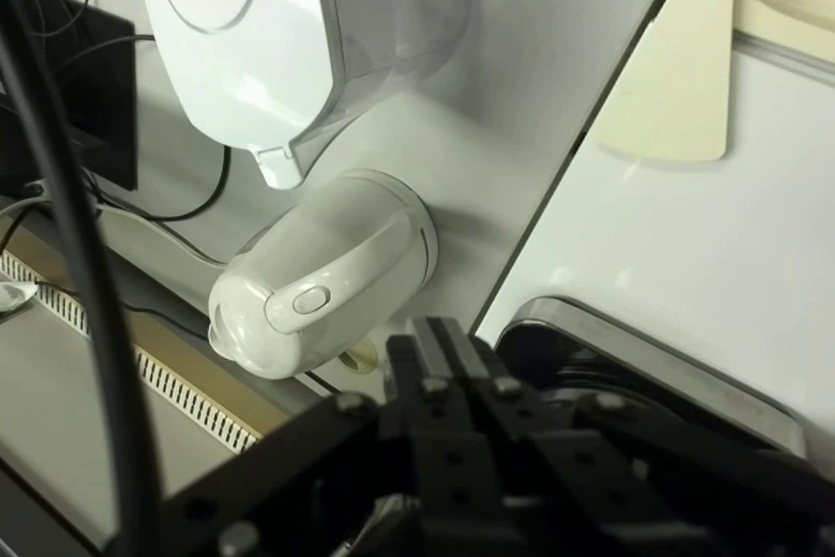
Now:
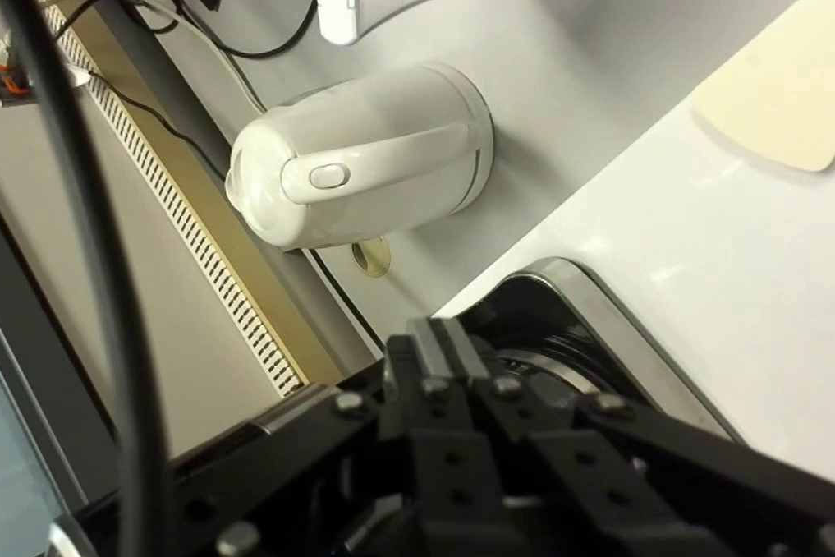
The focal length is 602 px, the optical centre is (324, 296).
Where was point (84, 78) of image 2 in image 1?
[32, 289]
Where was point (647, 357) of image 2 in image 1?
[653, 356]
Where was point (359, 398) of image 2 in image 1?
on the gripper
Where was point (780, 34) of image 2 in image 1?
[639, 66]
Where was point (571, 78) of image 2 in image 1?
[476, 146]
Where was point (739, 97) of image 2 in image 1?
[629, 121]
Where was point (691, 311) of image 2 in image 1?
[671, 303]
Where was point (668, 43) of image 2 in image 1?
[544, 94]
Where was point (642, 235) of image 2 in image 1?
[600, 254]
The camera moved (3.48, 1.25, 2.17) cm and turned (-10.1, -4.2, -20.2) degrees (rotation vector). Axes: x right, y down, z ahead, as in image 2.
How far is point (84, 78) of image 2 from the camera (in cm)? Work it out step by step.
Same point in image 1: (32, 289)
Lens distortion: small
Corrected for the turn = (32, 289) rotated by (10.1, 4.2, 20.2) degrees = (114, 92)
Disparity in x = 114 − 84 = 30 px
Pixels from centre = 114 − 324 = -210 px
Depth = (focal length × move right − pixels from centre × move ahead) ÷ disparity = (602 × 3.48 − (-210) × 2.17) ÷ 30 = (2094.96 − (-455.7)) ÷ 30 = 2550.66 ÷ 30 = 85.0 cm
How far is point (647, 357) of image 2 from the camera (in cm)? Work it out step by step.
Same point in image 1: (653, 356)
Lens distortion: small
Corrected for the turn = (653, 356) rotated by (10.1, 4.2, 20.2) degrees = (681, 372)
Disparity in x = 681 − 647 = 34 px
Pixels from centre = 681 − 324 = 357 px
Depth = (focal length × move right − pixels from centre × move ahead) ÷ disparity = (602 × 3.48 − 357 × 2.17) ÷ 34 = (2094.96 − 774.69) ÷ 34 = 1320.27 ÷ 34 = 38.8 cm
